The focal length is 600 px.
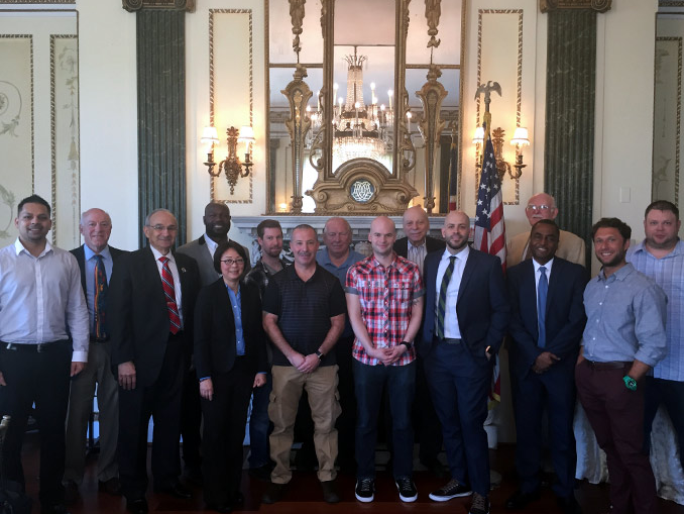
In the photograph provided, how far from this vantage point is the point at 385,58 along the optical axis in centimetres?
564

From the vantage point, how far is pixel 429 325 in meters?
3.58

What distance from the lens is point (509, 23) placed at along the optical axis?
561 cm

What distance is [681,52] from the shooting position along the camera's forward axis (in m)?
6.00

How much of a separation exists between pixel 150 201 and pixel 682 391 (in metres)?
4.47

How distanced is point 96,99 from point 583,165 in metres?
4.56

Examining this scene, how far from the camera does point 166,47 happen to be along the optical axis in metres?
5.58

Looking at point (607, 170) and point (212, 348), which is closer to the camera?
point (212, 348)

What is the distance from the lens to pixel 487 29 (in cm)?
562

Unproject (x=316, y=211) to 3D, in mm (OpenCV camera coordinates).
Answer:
(-241, -426, 5648)

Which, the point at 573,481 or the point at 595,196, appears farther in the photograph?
the point at 595,196

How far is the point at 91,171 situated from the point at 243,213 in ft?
4.76

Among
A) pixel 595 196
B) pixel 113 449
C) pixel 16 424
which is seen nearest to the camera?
pixel 16 424

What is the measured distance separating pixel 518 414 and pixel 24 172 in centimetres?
537

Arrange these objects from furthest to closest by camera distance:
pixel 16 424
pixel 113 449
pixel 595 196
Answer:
pixel 595 196 → pixel 113 449 → pixel 16 424

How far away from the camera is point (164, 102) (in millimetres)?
5593

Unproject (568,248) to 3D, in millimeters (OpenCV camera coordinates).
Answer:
(1587, -56, 4211)

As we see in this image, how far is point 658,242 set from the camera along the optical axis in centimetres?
343

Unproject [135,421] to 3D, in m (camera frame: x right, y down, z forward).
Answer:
(-1.19, 0.95, 3.49)

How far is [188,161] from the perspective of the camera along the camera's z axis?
18.6 feet

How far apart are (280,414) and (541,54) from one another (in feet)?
13.5

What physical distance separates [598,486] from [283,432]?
2086mm

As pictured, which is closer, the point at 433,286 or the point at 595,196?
the point at 433,286
